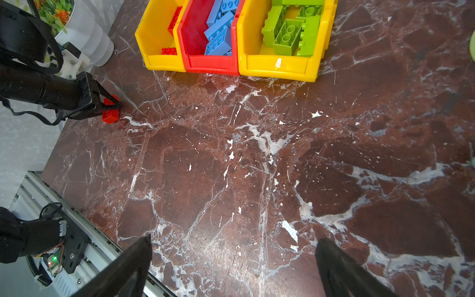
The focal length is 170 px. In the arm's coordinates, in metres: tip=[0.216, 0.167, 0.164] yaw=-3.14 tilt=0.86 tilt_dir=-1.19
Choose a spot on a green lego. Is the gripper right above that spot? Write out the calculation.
Green lego: pixel (287, 38)
Spot straight below the gripper: (274, 223)
Offset right in the image ~ 0.048 m
Offset up in the image ~ 0.267 m
Image right, in the arm's axes = (cos(yaw), sin(yaw)) = (cos(-3.14), sin(-3.14)) = (-1.000, -0.002)
Image up, in the arm's axes = (-sin(yaw), cos(yaw)) = (0.002, -1.000)
Move = offset right * image right + offset up * image up = 0.048 * (-1.000, -0.002) + 0.267 * (0.002, -1.000) = (-0.047, -0.267) m
Target = tip + move = (0.216, 0.167) + (-0.047, -0.267) = (0.169, -0.100) m
Distance to move = sqrt((-0.047)**2 + (-0.267)**2) = 0.271 m
Lined up (within 0.02 m)? 0.271 >= 0.02, so no
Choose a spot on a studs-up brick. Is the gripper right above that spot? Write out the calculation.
Studs-up brick: pixel (218, 46)
Spot straight below the gripper: (274, 223)
Offset right in the image ~ -0.068 m
Offset up in the image ~ 0.277 m
Image right, in the arm's axes = (cos(yaw), sin(yaw)) = (cos(-3.14), sin(-3.14)) = (-1.000, -0.002)
Image up, in the arm's axes = (-sin(yaw), cos(yaw)) = (0.002, -1.000)
Move = offset right * image right + offset up * image up = -0.068 * (-1.000, -0.002) + 0.277 * (0.002, -1.000) = (0.069, -0.277) m
Target = tip + move = (0.216, 0.167) + (0.069, -0.277) = (0.285, -0.110) m
Distance to move = sqrt(0.069**2 + (-0.277)**2) = 0.285 m
Lined up (within 0.02 m)? 0.285 >= 0.02, so no
